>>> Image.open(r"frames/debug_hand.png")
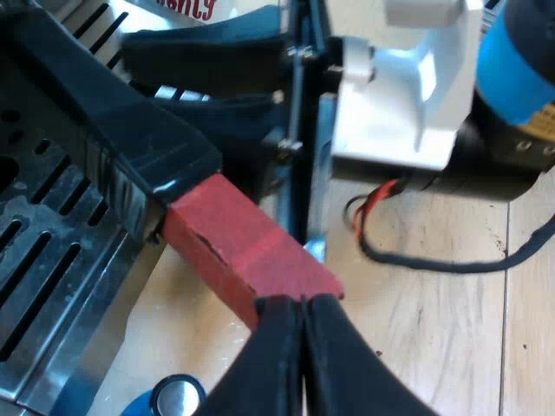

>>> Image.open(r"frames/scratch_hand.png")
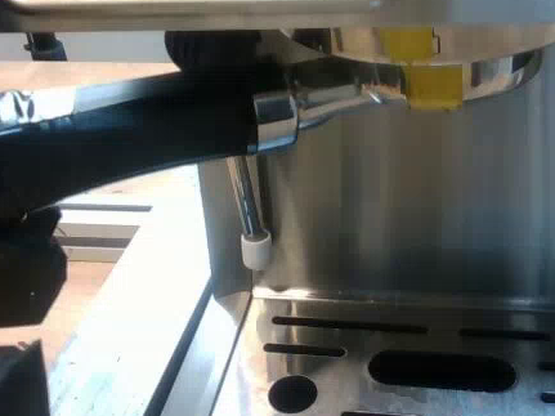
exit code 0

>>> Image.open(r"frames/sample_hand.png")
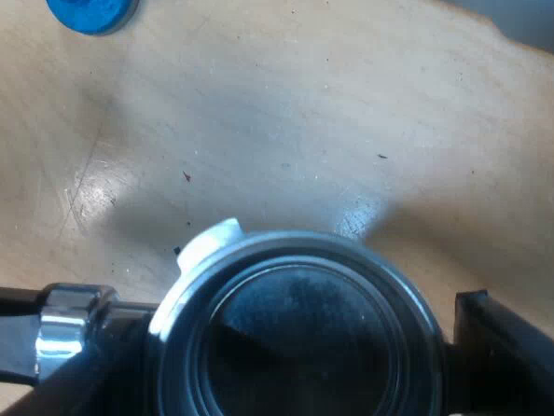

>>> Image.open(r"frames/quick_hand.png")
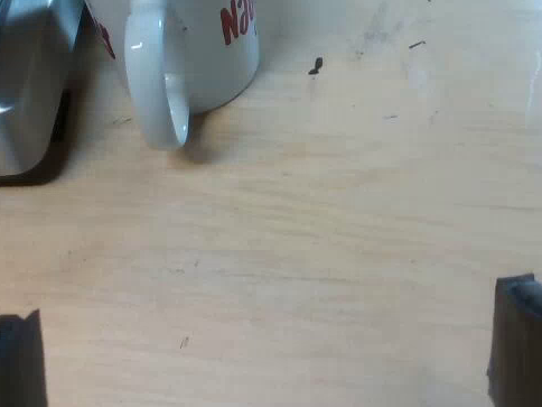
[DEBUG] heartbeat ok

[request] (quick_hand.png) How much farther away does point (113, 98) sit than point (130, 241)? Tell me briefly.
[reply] Point (113, 98) is farther by 2.0 inches.
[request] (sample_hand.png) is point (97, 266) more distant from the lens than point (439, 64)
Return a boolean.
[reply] true
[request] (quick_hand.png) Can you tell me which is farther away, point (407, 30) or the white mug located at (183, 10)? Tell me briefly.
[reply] Point (407, 30) is farther.
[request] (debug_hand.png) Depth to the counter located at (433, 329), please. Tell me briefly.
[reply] The depth is 14.3 inches.
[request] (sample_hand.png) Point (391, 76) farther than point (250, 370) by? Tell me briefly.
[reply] My estimate is 5.9 inches.
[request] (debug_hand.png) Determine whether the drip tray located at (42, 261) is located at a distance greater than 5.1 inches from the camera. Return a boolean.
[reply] true
